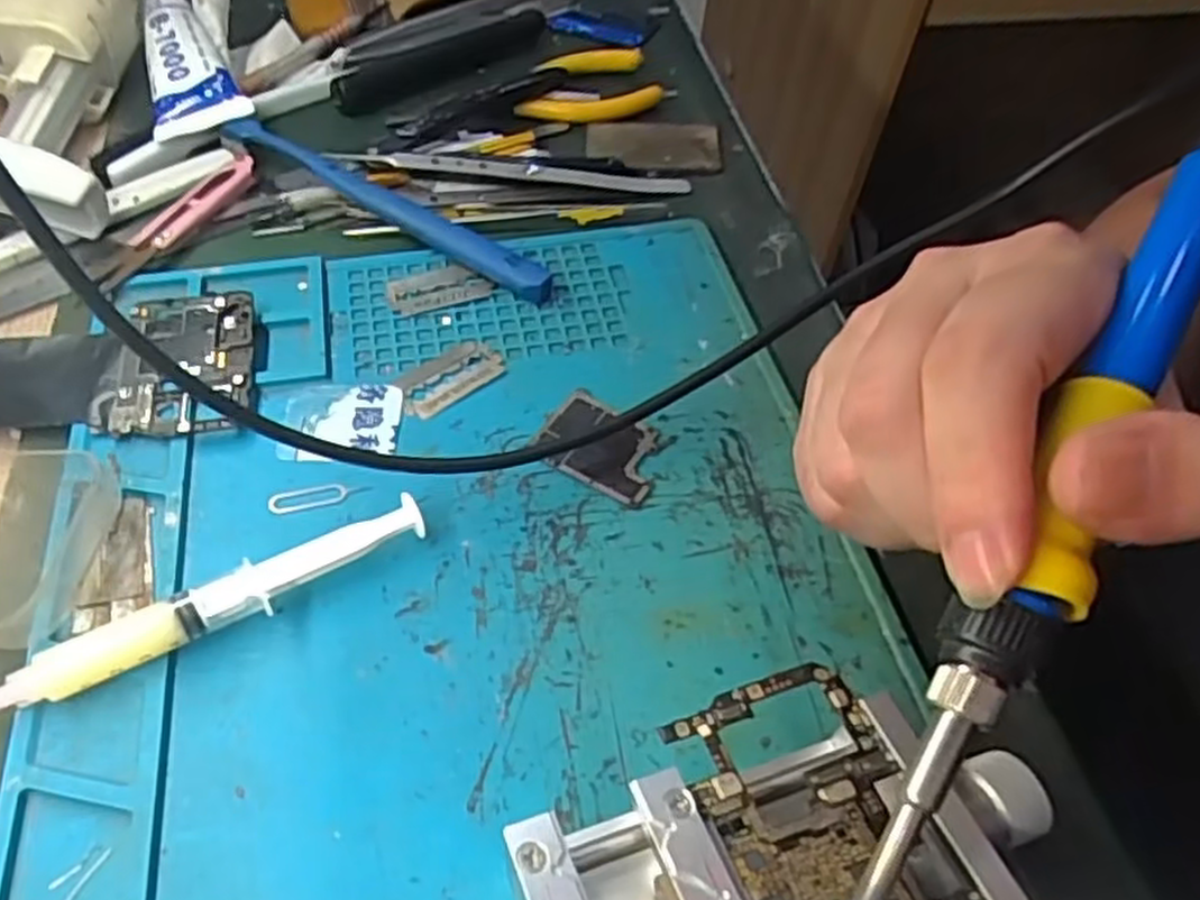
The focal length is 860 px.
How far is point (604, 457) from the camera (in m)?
0.29
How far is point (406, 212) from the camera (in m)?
0.35
